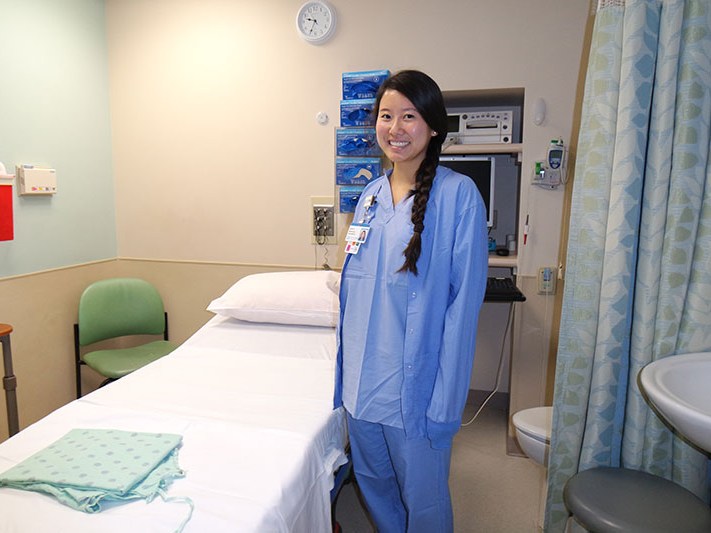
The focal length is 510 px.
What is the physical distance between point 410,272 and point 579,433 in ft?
2.63

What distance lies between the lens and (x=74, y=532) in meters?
1.12

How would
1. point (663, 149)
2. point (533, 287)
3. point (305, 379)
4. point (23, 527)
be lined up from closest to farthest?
point (23, 527)
point (663, 149)
point (305, 379)
point (533, 287)

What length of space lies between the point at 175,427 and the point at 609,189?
1.55 metres

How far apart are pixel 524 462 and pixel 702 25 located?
7.01 feet

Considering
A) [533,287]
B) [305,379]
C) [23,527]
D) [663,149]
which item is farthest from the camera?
[533,287]

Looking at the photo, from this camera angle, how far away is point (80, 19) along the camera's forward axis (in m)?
3.05

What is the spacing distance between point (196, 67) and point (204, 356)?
1.91 m

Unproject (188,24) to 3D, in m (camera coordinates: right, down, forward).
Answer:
(-1.04, -1.51, 3.15)

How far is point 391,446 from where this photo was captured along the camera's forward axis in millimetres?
1561

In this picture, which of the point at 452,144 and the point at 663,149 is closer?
the point at 663,149

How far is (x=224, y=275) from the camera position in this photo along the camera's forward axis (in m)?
3.29

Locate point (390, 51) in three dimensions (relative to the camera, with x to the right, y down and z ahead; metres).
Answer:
(0.20, -1.23, 2.90)

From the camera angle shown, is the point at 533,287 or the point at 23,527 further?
the point at 533,287

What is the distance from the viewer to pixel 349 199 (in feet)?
9.68

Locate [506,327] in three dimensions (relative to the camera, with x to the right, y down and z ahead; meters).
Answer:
(0.97, 0.39, 3.28)

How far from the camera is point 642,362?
1.54 m

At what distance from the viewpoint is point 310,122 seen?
120 inches

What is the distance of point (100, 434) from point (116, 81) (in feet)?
8.60

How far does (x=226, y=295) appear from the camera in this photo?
2.75 metres

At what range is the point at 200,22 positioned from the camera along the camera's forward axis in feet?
10.3

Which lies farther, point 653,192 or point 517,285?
point 517,285

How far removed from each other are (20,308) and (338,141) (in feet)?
6.48
